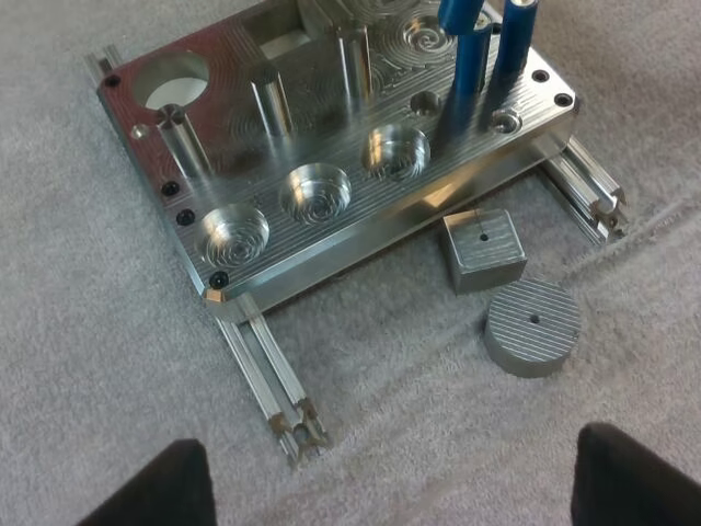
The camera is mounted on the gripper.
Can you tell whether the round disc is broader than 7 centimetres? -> no
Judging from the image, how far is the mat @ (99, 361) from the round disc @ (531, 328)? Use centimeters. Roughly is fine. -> 25 centimetres
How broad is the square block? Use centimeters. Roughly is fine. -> 4 centimetres
